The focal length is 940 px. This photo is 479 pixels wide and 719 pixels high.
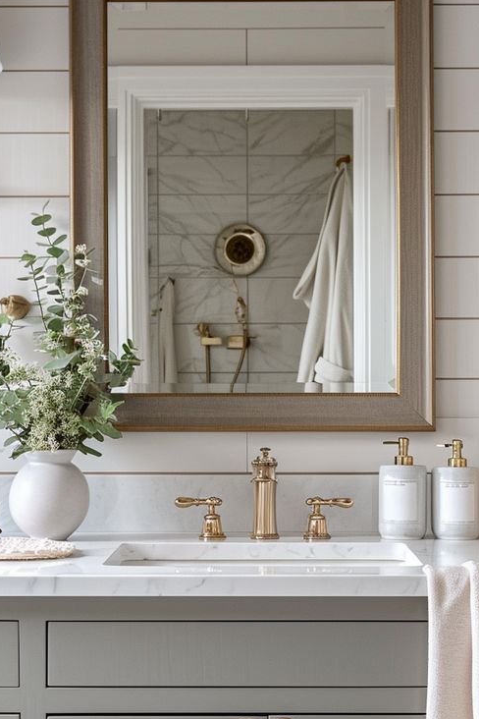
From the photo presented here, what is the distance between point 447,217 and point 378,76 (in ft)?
1.06

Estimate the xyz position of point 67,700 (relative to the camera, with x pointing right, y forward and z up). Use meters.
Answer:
(-0.26, 1.39, -0.51)

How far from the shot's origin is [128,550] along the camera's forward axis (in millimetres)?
1750

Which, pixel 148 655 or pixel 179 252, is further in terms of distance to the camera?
pixel 179 252

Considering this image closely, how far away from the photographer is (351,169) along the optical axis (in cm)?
195

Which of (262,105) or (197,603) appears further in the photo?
(262,105)

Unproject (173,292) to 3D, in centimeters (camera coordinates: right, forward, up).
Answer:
(-14, 195, 14)

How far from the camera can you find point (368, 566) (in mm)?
1696

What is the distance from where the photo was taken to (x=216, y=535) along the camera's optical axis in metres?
1.82

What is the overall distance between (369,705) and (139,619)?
0.37 metres

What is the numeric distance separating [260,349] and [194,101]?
0.52m

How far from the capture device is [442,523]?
1.80 m

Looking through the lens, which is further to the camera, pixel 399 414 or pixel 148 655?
pixel 399 414

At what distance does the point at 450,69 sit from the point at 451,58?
2 cm

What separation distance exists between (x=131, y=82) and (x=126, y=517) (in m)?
0.90

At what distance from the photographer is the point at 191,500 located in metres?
1.84

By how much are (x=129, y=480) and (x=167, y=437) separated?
120 mm

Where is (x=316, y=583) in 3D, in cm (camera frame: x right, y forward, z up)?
(11, 135, -33)

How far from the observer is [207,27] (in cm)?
198

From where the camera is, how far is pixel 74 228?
1957mm

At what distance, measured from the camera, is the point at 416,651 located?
1383 millimetres
